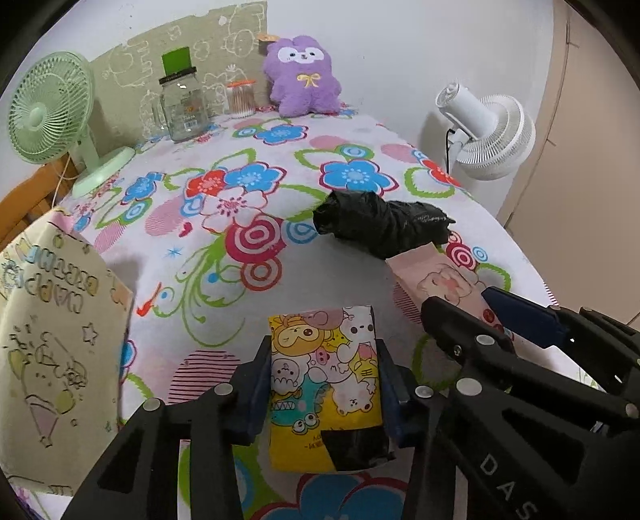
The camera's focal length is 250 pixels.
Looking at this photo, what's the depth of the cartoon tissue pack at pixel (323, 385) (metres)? 0.090 m
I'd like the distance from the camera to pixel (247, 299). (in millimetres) 154 mm
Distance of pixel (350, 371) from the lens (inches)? 3.7 in
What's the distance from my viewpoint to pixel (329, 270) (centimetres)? 16.8 cm
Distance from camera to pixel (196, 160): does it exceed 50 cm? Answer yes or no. No
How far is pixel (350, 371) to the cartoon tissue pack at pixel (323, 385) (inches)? 0.5 in
